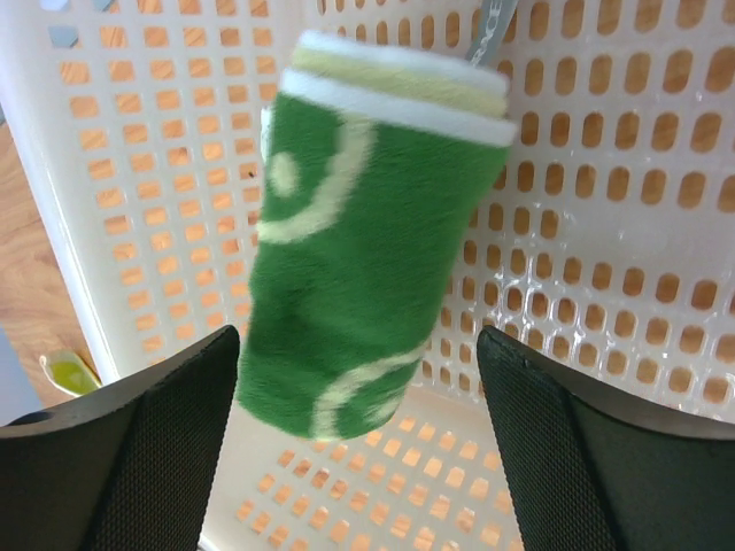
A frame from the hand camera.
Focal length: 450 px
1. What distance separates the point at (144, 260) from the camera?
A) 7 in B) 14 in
A)
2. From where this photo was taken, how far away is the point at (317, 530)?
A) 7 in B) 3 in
A)
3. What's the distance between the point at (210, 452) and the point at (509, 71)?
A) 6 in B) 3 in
A)
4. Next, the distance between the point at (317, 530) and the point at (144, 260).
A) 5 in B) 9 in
A)
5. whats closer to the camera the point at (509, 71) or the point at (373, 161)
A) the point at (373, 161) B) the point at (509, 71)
A)
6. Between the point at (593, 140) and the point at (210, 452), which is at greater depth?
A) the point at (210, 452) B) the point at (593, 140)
B)
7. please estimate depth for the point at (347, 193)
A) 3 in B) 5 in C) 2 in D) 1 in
B)
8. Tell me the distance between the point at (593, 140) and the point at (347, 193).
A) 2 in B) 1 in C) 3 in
C)
